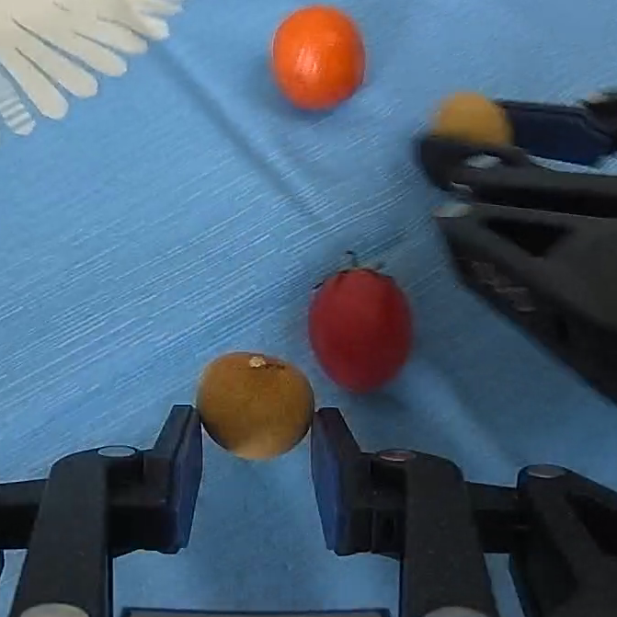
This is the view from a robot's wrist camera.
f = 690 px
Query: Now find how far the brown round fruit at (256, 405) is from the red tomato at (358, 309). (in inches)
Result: approx. 2.1 inches
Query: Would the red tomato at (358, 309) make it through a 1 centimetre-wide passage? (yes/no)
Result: no
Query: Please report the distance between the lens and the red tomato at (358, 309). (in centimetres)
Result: approx. 18.3 centimetres
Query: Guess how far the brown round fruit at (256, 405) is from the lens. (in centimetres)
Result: approx. 14.0 centimetres
